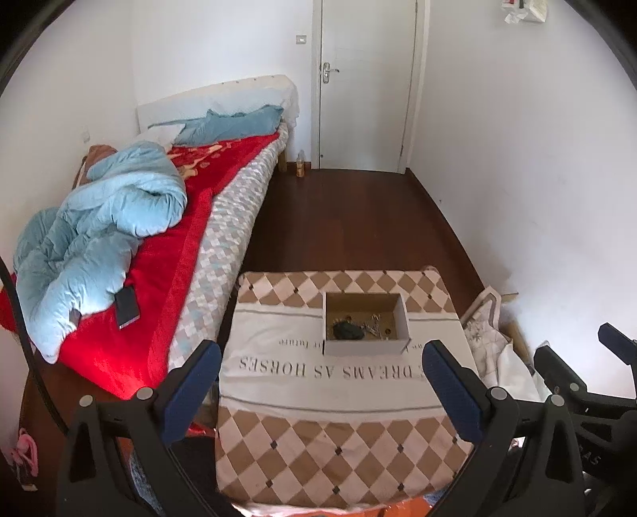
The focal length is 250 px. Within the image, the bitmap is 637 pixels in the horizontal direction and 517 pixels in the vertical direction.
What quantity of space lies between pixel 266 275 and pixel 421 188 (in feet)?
5.93

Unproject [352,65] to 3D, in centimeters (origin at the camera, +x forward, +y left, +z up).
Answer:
(149.0, -27.3, 170.8)

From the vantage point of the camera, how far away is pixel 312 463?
342 millimetres

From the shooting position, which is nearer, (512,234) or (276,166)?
(512,234)

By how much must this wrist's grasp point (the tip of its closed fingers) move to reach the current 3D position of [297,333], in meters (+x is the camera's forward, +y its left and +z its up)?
(0.414, 0.050, -0.109)

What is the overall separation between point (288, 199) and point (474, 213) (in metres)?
1.33

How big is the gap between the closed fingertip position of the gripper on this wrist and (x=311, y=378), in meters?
0.39

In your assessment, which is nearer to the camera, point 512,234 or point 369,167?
point 512,234

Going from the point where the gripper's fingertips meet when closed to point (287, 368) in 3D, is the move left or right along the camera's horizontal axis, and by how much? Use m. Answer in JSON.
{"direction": "left", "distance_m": 0.069}

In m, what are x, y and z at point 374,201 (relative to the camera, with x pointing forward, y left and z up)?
(1.849, -0.426, 0.548)

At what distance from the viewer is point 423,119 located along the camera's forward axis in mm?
1691

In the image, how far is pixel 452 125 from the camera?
1.29 metres

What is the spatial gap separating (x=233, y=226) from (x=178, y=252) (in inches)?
9.04

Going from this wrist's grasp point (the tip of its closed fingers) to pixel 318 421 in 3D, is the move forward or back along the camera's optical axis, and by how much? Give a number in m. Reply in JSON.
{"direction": "forward", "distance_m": 0.273}

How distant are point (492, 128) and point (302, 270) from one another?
52.18 inches

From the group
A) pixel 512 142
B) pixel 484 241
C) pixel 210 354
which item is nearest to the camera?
pixel 210 354

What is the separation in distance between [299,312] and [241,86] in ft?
6.53

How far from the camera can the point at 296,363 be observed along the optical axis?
0.49 meters

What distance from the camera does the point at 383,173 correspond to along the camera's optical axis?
7.390 feet

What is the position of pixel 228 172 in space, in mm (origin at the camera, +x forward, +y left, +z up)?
(1056, 442, 475)

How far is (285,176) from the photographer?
212.6cm

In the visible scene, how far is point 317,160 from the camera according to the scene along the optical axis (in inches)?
85.91

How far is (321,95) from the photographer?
170.8 cm

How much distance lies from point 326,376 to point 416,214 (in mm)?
1598

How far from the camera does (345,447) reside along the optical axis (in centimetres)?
36.7

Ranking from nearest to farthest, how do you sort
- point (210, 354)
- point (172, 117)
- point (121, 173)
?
point (210, 354)
point (121, 173)
point (172, 117)

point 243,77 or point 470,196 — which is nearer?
point 470,196
